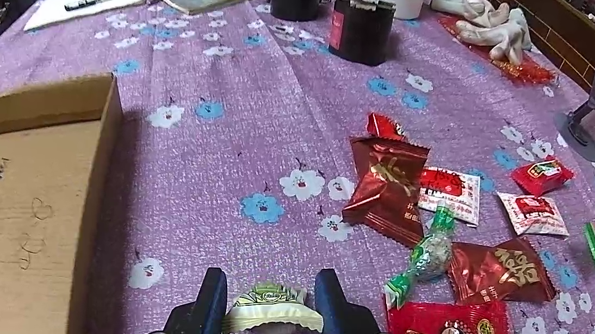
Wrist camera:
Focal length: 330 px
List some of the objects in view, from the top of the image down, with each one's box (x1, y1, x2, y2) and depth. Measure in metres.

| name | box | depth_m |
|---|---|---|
| white glove | [456, 9, 531, 66] | 0.324 |
| red candy packet | [367, 113, 405, 141] | 0.222 |
| brown candy packet | [342, 137, 429, 248] | 0.174 |
| red candy packet | [511, 158, 574, 197] | 0.200 |
| red white packet | [418, 166, 480, 226] | 0.191 |
| red white packet | [498, 192, 569, 236] | 0.181 |
| brown candy packet | [449, 237, 556, 304] | 0.146 |

